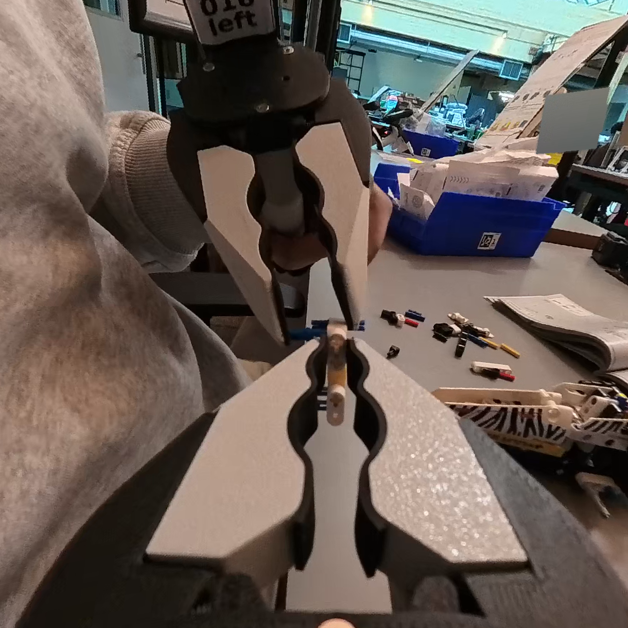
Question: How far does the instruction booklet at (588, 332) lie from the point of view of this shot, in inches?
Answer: 15.9in

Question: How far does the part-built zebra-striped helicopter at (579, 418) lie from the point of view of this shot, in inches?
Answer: 9.2in

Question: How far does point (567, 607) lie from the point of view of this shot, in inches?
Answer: 1.9in

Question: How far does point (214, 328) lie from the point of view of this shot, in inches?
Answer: 21.7in

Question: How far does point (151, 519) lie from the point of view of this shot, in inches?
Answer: 2.6in

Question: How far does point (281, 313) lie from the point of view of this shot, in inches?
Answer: 6.4in

